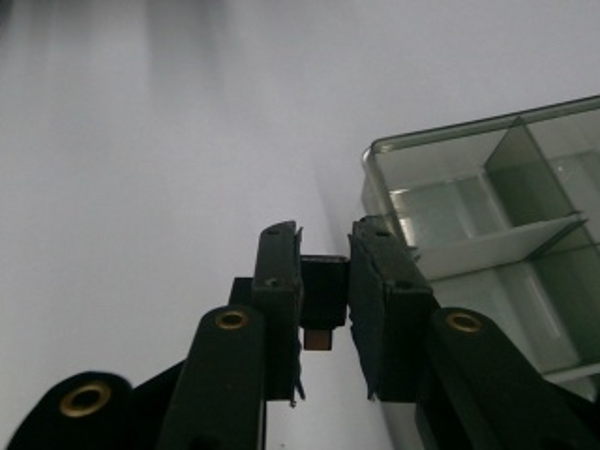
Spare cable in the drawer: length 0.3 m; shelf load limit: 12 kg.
Straight-line distance, the spot at (8, 164) to the spot at (323, 310)?
Answer: 21.2 cm
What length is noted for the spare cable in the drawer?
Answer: The spare cable's noted length is 0.3 m.
Is the spot at (192, 158) nearer to the camera than the open compartment box at (542, 235), or the other way round?
Answer: the open compartment box at (542, 235)
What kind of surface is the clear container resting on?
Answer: It is resting on a plain, pale grey-white surface.
How distant is the spot at (522, 285) from the open compartment box at (542, 235)?
Answer: 3.3 cm
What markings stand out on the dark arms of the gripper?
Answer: The dark arms have round, brass-coloured rings on them.
In this picture, how far from the camera is the spot at (323, 310)?
Answer: 9.2 cm
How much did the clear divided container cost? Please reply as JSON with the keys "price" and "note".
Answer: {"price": null, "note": "The photo can't show what the container cost, so I can't tell."}
